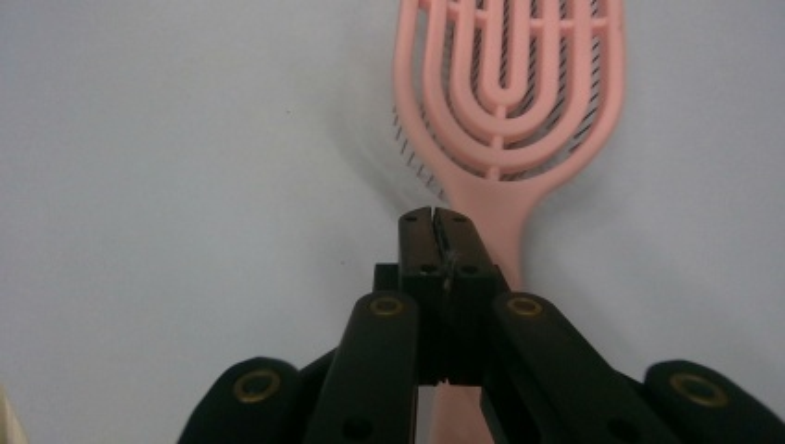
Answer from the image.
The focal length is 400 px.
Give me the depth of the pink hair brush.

0.127 meters.

